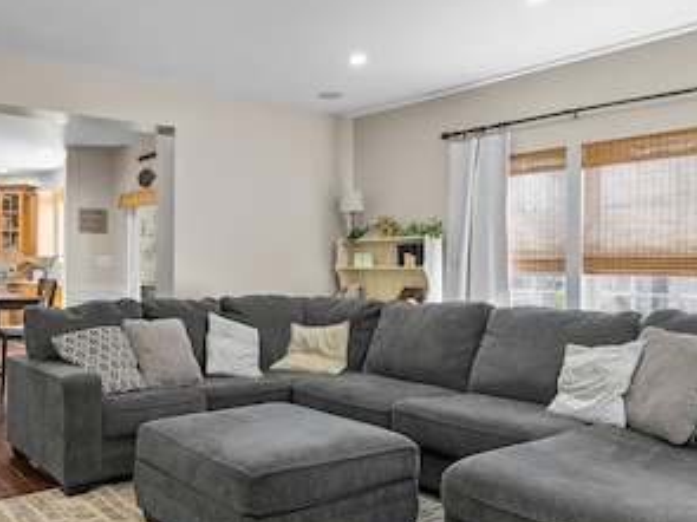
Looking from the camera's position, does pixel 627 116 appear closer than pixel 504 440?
No

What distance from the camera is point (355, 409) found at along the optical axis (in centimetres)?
372

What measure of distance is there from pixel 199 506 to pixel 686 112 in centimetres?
398

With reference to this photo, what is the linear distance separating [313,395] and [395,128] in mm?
3188

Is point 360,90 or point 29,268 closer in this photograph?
point 360,90

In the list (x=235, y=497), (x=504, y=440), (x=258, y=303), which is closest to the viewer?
(x=235, y=497)

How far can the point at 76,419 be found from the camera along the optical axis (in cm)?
309

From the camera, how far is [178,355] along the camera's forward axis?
12.5ft

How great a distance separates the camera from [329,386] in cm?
395

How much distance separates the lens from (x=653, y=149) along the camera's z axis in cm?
491

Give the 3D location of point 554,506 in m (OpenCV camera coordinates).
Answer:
(0.58, 0.73, 2.14)

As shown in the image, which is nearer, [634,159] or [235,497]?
[235,497]

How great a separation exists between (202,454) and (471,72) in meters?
3.89

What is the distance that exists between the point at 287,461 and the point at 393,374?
1875mm

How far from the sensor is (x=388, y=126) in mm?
6433

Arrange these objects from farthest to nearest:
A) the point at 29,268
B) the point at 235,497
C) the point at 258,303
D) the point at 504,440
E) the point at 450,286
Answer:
the point at 29,268 > the point at 450,286 > the point at 258,303 > the point at 504,440 > the point at 235,497

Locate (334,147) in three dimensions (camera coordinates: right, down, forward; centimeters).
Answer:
(-19, -111, 671)

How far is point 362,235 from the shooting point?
20.9ft

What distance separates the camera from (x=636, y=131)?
499 centimetres

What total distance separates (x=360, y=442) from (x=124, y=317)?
78.1 inches

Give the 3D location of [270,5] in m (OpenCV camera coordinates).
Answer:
(-0.46, -1.45, 3.81)

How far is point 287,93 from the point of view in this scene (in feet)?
19.0

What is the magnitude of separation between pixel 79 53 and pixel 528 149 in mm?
3421
